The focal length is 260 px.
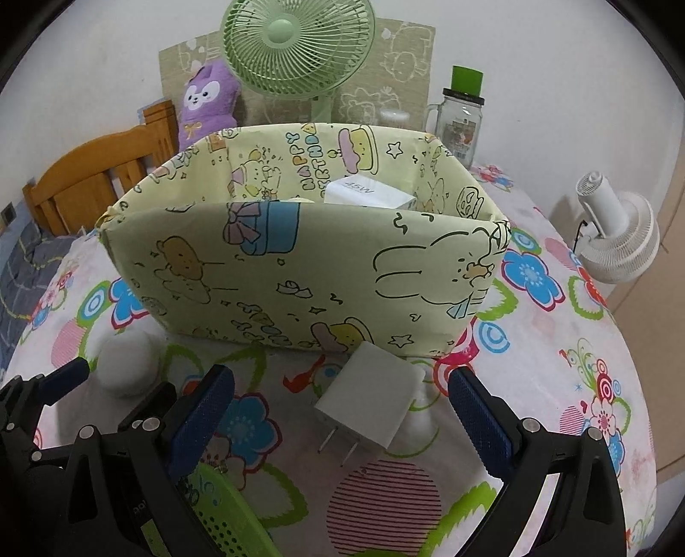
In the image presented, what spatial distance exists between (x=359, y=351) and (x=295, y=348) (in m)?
0.04

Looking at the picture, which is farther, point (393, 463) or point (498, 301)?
point (498, 301)

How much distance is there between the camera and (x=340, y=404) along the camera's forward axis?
0.359ft

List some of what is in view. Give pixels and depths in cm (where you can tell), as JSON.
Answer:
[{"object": "green perforated gadget", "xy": [223, 510]}, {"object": "green fan", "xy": [298, 51]}, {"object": "white plug charger", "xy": [371, 401], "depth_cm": 11.1}, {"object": "white fan", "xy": [617, 240]}, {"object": "green lid", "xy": [467, 82], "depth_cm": 29.4}, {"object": "yellow cartoon-print box", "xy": [300, 274], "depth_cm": 10.1}]

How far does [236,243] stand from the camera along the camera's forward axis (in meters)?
0.09

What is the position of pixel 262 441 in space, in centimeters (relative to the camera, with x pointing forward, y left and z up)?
(11.4, 4.2, -8.4)

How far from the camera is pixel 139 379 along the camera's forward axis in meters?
0.12

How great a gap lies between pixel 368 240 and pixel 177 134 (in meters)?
0.64

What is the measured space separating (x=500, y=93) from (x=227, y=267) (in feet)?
2.07

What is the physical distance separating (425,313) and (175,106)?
0.67 meters

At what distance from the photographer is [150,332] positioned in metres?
0.16

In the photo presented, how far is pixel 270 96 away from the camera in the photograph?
30.6 centimetres

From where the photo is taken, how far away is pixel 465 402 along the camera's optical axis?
3.51 inches

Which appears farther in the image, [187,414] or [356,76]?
[356,76]

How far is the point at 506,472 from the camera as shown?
0.05 metres

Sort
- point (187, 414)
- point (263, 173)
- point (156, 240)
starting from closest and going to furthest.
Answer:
point (187, 414) < point (156, 240) < point (263, 173)

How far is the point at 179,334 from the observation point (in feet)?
0.51

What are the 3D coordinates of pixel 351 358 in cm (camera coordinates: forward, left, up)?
(12.7, -0.5, -4.0)
